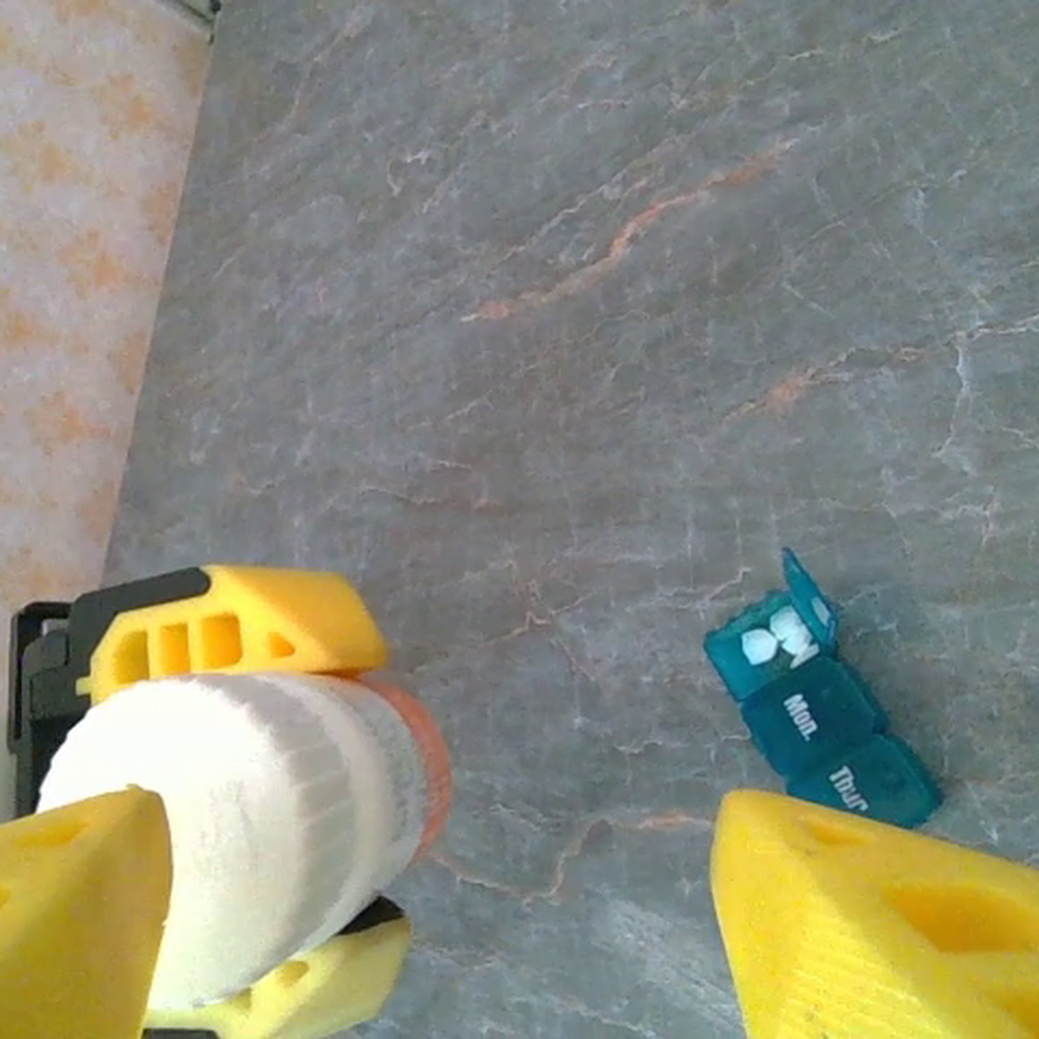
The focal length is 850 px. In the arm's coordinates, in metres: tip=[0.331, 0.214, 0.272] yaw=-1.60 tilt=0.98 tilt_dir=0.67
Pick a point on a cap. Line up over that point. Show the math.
Cap: at (247, 834)
Going straight down, the gripper lands at: (986, 747)
Offset right in the image ≈ -0.023 m
Offset up in the image ≈ -0.002 m
Image right, in the arm's axes = (cos(yaw), sin(yaw)) = (cos(-1.60), sin(-1.60)) = (-0.029, -1.000)
Image up, in the arm's axes = (-sin(yaw), cos(yaw)) = (1.000, -0.029)
Move = offset right × image right + offset up × image up = -0.023 × (-0.029, -1.000) + (-0.002) × (1.000, -0.029) = (-0.001, 0.023) m
New position = tip + move = (0.331, 0.214) + (-0.001, 0.023) = (0.330, 0.237) m
Distance to move = √((-0.001)² + 0.023²) = 0.023 m
Already lined up (within 0.02 m)? 0.023 ≥ 0.02, so no
